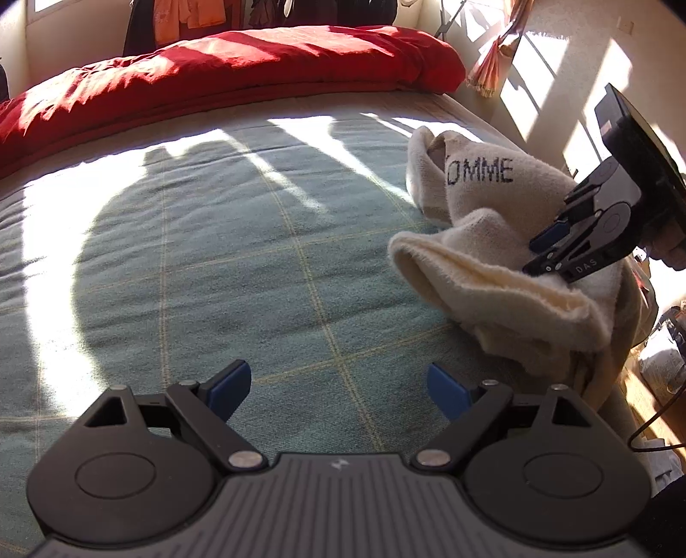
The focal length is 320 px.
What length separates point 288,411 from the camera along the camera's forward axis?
24.8 centimetres

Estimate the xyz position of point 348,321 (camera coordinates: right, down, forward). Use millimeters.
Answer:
(8, 32, 314)

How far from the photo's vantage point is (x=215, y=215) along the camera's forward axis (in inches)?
15.36

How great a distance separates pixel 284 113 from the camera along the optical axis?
2.040 feet

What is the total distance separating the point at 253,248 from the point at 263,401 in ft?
0.59

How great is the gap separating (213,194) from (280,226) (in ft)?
0.42

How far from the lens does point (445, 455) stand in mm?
60

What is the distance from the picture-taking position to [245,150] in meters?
0.51

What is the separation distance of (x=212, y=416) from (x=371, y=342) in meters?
0.23

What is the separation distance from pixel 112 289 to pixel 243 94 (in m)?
0.58

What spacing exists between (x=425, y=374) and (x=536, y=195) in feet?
0.68

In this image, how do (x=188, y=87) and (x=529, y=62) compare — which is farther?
(x=529, y=62)

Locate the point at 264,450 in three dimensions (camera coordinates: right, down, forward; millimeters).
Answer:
(-59, 126, 223)

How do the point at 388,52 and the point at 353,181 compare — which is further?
the point at 388,52

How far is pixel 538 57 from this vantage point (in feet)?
4.01

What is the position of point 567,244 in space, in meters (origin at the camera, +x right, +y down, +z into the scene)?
(0.173, -0.034, 0.197)

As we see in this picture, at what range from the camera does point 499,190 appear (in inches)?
11.21

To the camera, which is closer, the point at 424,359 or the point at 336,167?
the point at 424,359

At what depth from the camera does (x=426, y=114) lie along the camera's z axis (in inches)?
29.75

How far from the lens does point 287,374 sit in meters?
0.27

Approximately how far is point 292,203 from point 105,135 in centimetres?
54.5

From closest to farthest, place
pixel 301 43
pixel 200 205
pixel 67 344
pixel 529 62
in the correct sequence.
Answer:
pixel 67 344, pixel 200 205, pixel 301 43, pixel 529 62

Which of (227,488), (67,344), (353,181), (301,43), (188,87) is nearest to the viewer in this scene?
(227,488)
